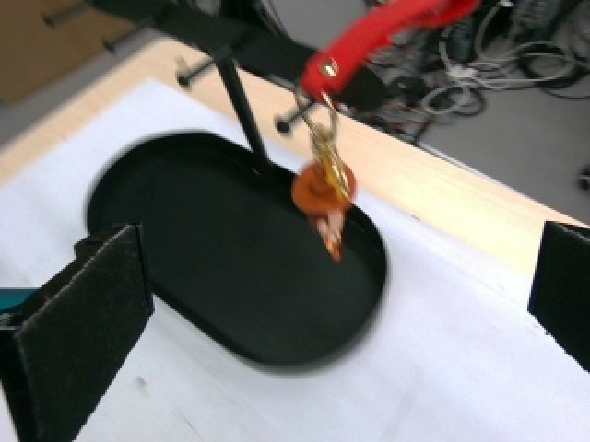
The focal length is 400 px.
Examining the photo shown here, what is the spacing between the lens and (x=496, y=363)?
11.02 inches

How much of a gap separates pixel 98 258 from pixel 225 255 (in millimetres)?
284

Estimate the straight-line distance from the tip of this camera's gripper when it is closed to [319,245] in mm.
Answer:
232

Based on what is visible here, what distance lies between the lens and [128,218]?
392 millimetres

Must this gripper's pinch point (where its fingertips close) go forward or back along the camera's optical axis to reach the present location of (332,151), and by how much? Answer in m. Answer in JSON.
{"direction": "forward", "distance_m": 0.090}

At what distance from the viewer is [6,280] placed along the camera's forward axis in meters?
0.376

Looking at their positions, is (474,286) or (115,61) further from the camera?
(115,61)

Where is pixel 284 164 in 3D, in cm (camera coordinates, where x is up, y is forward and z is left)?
(5.7, 40.9, 1.0)

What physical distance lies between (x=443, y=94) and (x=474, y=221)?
3.495ft

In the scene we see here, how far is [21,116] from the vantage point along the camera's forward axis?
1.594 metres

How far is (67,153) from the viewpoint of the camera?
1.511ft

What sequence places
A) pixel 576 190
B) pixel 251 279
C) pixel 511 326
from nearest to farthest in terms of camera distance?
pixel 511 326 → pixel 251 279 → pixel 576 190

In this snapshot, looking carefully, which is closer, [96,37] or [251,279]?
[251,279]

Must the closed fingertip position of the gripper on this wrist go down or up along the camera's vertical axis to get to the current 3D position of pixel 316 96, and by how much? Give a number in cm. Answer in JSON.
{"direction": "up", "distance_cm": 6.1}

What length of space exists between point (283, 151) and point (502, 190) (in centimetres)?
21.7

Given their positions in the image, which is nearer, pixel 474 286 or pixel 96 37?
pixel 474 286

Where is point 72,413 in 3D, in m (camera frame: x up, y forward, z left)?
(-0.031, 0.065, 0.036)

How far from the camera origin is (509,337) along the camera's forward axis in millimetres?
288

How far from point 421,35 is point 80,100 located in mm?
1275

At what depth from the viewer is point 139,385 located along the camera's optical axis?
304mm

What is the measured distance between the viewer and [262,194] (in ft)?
1.253

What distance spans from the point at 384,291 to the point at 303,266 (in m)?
0.075

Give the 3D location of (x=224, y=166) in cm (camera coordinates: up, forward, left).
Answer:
(5.5, 40.9, 7.2)

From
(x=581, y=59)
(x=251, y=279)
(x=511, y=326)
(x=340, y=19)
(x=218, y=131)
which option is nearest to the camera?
(x=511, y=326)

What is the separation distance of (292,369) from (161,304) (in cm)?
12.4

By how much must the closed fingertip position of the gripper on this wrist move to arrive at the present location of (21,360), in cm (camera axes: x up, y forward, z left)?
(-1.3, -5.7, 4.7)

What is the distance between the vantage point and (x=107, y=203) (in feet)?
1.301
